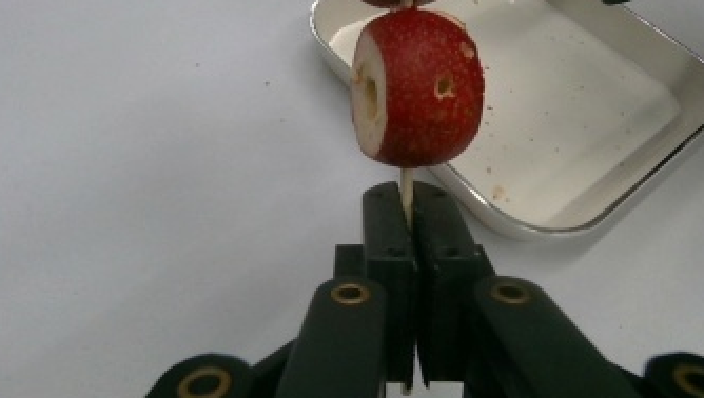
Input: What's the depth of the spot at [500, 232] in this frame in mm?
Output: about 162 mm
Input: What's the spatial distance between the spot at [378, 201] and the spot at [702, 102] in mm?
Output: about 196 mm
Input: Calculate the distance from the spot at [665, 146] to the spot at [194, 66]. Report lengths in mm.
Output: about 208 mm
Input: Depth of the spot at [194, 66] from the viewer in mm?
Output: about 198 mm
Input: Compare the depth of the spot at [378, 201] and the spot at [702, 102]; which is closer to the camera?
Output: the spot at [378, 201]
